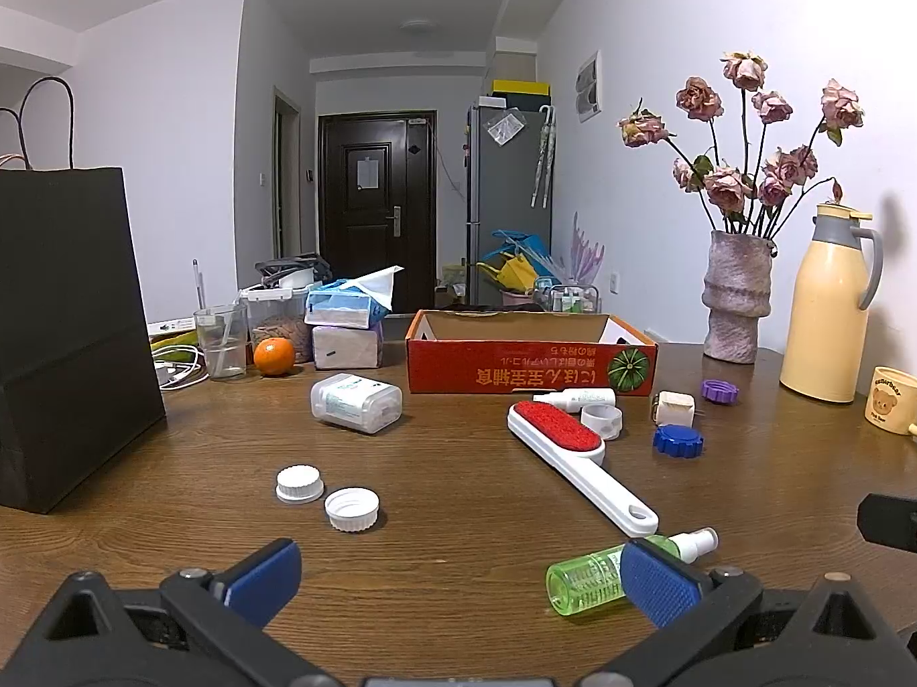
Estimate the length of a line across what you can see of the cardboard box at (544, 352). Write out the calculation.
Actual size ≈ 32.0 cm
Endpoints: (407, 351), (656, 354)
Size in pixels = √((656 − 407)² + (354 − 351)²) = 249 px
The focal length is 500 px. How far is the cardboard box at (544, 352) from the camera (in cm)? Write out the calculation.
Distance from the camera = focal length × actual size / size in pixels = 500 × 32.0 / 249 = 64.3 cm
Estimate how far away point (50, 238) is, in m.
0.34
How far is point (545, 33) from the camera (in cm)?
280.2
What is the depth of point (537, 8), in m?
2.52
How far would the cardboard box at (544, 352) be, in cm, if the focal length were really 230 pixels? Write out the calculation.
Distance from the camera = focal length × actual size / size in pixels = 230 × 32.0 / 249 = 29.6 cm
